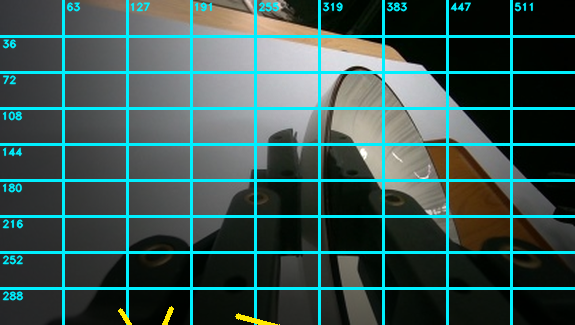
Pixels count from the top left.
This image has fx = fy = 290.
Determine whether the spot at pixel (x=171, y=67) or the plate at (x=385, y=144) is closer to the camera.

The plate at (x=385, y=144).

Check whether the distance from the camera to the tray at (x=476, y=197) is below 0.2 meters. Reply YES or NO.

NO.

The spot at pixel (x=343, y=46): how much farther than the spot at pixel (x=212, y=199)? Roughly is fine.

Approx. 0.39 meters.

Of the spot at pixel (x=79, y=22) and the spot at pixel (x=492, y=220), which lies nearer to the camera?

The spot at pixel (x=79, y=22).

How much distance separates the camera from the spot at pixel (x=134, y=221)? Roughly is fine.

Approx. 0.20 meters.

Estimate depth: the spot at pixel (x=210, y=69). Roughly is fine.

Approx. 0.33 meters.

